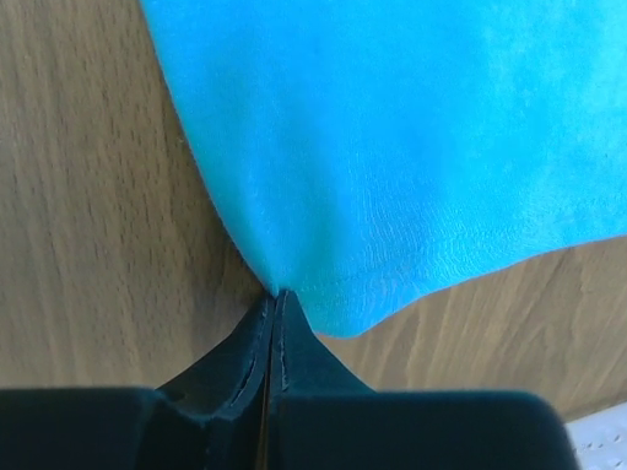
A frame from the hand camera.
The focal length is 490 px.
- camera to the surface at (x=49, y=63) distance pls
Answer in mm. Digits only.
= 102
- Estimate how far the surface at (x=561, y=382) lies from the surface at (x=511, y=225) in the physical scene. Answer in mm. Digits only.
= 107
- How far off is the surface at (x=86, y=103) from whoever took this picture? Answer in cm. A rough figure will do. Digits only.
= 11
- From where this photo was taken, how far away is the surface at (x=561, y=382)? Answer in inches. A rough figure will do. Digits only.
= 9
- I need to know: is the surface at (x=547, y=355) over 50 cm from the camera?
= no
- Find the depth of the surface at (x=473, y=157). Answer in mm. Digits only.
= 146
